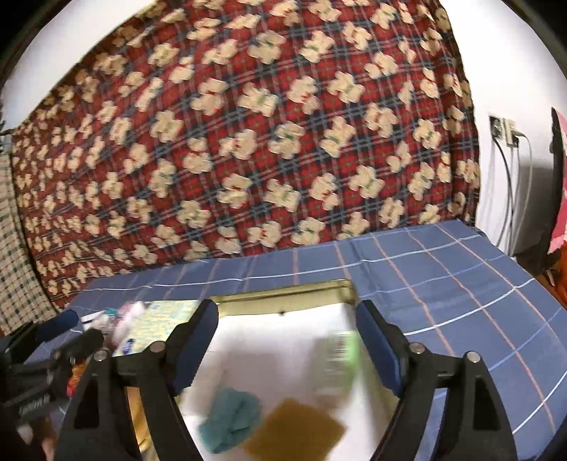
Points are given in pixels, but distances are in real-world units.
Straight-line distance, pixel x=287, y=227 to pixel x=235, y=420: 39.7 cm.
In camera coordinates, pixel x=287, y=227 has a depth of 48.8 cm.
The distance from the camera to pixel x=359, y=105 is 36.4 cm.
